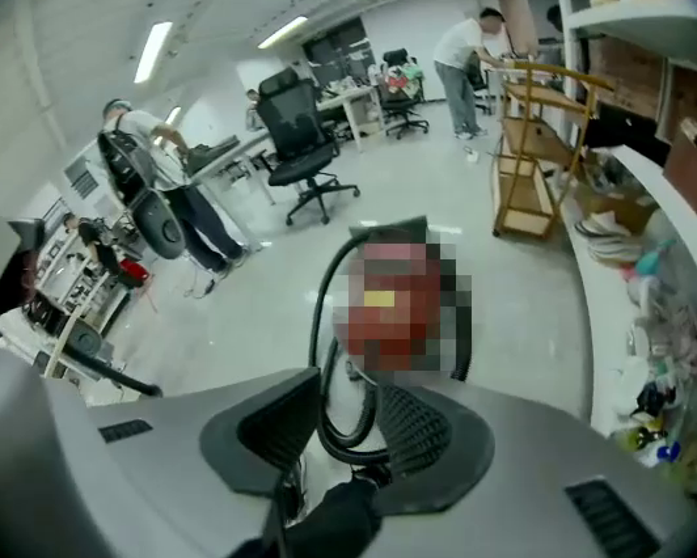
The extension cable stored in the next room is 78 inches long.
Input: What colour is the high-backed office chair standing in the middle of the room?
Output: Black
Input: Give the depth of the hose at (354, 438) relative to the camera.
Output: 0.46 m
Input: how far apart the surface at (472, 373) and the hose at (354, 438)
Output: 0.47 m
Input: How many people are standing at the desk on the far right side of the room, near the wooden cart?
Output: One
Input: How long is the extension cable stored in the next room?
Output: The extension cable is 78 inches long.
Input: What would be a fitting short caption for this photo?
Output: Gripper's view of a busy workshop office
